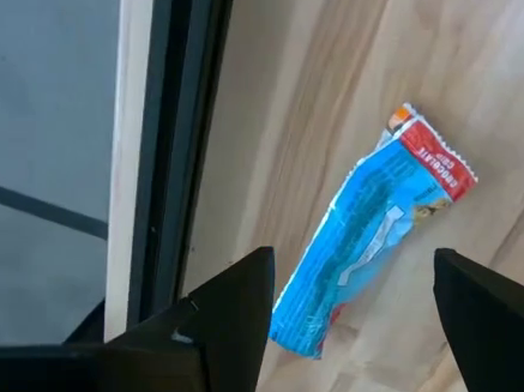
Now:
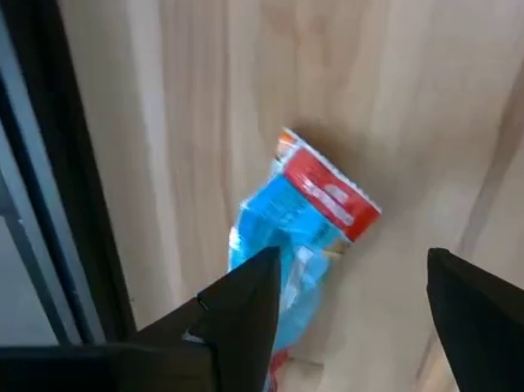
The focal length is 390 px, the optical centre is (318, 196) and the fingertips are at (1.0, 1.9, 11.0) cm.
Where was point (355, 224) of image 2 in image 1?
[458, 187]
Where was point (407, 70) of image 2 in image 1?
[515, 74]
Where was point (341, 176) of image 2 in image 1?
[448, 149]
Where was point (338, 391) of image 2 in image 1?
[364, 358]
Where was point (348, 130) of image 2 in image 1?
[454, 114]
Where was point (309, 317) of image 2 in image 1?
[372, 276]
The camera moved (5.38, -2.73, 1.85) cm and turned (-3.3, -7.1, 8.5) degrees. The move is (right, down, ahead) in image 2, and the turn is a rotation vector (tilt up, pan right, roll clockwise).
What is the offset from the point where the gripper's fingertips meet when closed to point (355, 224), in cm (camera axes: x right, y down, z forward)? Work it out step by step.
Match in image 1: (458, 187)
Lens distortion: small
With the camera's turn undone = (458, 187) rotated by (3.3, 7.1, -8.5) degrees = (511, 138)
Shift in x = 511 - 355 = 156 px
Pixels from centre = 511 - 318 = 193 px
Depth = (focal length * move right - pixels from centre * move ahead) / shift = (390 * 5.38 - 193 * 1.85) / 156 = (2098.2 - 357.05) / 156 = 1741.15 / 156 = 11.2 cm
Right of the camera = (x - centre x) * depth / focal length = (355 - 318) * 11.2 / 390 = 1.1 cm
Down from the camera = (y - centre y) * depth / focal length = (224 - 196) * 11.2 / 390 = 0.8 cm
From the fingertips = (right, down, depth) - fingertips = (1.1, 0.8, 11.2) - (1.0, 1.9, 11.0) = (0.1, -1.1, 0.2) cm
If I closed now, would that point be between the fingertips? maybe
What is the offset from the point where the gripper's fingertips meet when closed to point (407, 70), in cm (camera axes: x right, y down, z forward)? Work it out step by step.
Match in image 1: (515, 74)
Lens distortion: small
With the camera's turn undone = (515, 74) rotated by (3.3, 7.1, -8.5) degrees = (561, 4)
Shift in x = 561 - 407 = 154 px
Pixels from centre = 561 - 318 = 243 px
Depth = (focal length * move right - pixels from centre * move ahead) / shift = (390 * 5.38 - 243 * 1.85) / 154 = (2098.2 - 449.55) / 154 = 1648.65 / 154 = 10.7 cm
Right of the camera = (x - centre x) * depth / focal length = (407 - 318) * 10.7 / 390 = 2.4 cm
Down from the camera = (y - centre y) * depth / focal length = (70 - 196) * 10.7 / 390 = -3.5 cm
From the fingertips = (right, down, depth) - fingertips = (2.4, -3.5, 10.7) - (1.0, 1.9, 11.0) = (1.4, -5.4, -0.3) cm
If I closed now, would that point be between the fingertips? no
